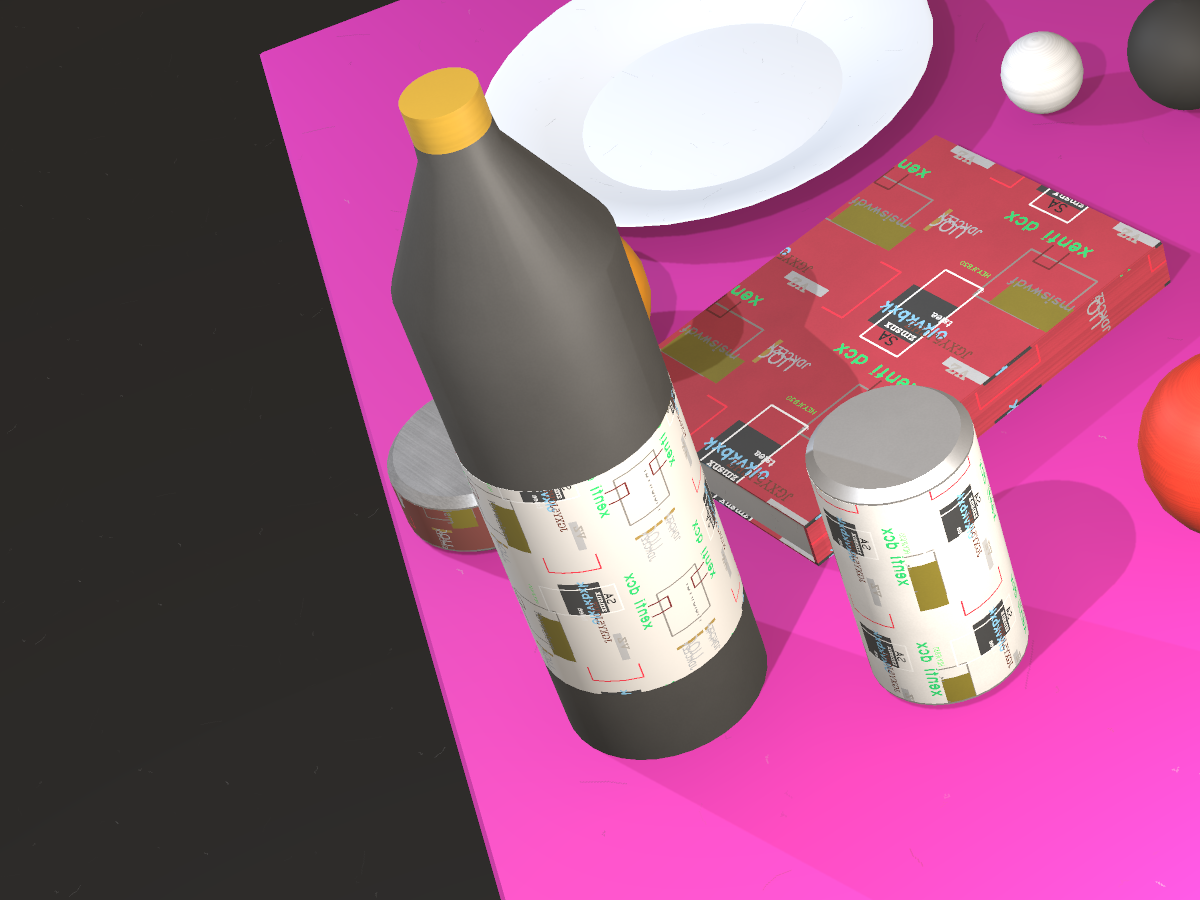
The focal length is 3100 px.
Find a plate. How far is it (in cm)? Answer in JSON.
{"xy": [707, 96], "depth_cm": 159.6}
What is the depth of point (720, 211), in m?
1.488
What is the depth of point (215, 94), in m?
3.555
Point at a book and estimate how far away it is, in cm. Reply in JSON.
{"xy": [899, 309], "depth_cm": 139.7}
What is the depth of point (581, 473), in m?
1.165
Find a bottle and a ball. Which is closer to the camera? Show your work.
Bottle: at (570, 434), depth ≈ 115.2 cm
Ball: at (1042, 72), depth ≈ 148.4 cm
Compare the depths: 115.2 < 148.4
Closer to the camera: bottle
